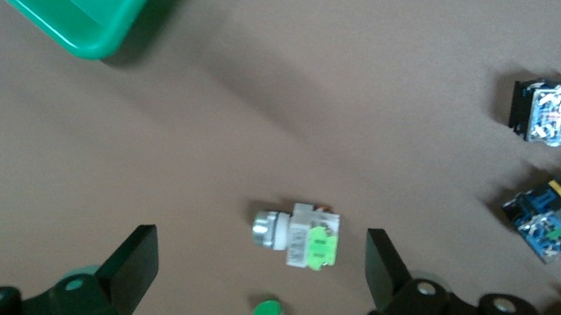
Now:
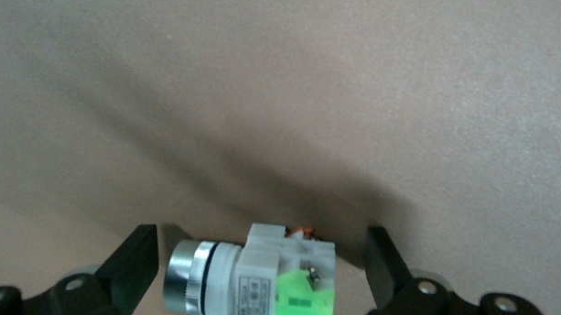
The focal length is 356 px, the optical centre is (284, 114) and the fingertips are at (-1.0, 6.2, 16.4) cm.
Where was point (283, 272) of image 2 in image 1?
[312, 227]
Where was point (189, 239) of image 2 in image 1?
[264, 210]
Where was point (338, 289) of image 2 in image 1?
[340, 238]
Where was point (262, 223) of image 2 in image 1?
[301, 203]
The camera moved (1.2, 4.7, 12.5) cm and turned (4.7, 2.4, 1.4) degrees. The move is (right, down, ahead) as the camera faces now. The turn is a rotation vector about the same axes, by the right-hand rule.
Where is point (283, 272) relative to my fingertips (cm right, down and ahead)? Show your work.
Same point in image 1: (312, 227)
Lens distortion: small
With the camera's turn undone = (312, 227) rotated by (-4.7, -2.4, -1.4) degrees = (301, 259)
Parallax in x = 301 - 283 = 18 px
Pixels from centre = 301 - 284 = 17 px
Depth = (focal length * move right - pixels from centre * move ahead) / parallax = (356 * 1.2 - 17 * 12.5) / 18 = (427.2 - 212.5) / 18 = 214.7 / 18 = 11.9 cm
Right of the camera = (x - centre x) * depth / focal length = (283 - 284) * 11.9 / 356 = 0.0 cm
Down from the camera = (y - centre y) * depth / focal length = (272 - 114) * 11.9 / 356 = 5.3 cm
Offset = (right, down, depth) - fingertips = (0.0, 5.3, 11.9) - (-1.0, 6.2, 16.4) = (1.0, -0.9, -4.5) cm
Between the fingers? maybe
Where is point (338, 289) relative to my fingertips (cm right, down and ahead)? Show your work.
Same point in image 1: (340, 238)
Lens distortion: small, but there's too little parallax to triangulate reliably
Depth by eye ~ 14.9 cm
Right of the camera = (x - centre x) * depth / focal length = (338 - 284) * 14.9 / 356 = 2.3 cm
Down from the camera = (y - centre y) * depth / focal length = (289 - 114) * 14.9 / 356 = 7.3 cm
Offset = (right, down, depth) - fingertips = (2.3, 7.3, 14.9) - (-1.0, 6.2, 16.4) = (3.3, 1.1, -1.5) cm
Between the fingers? maybe
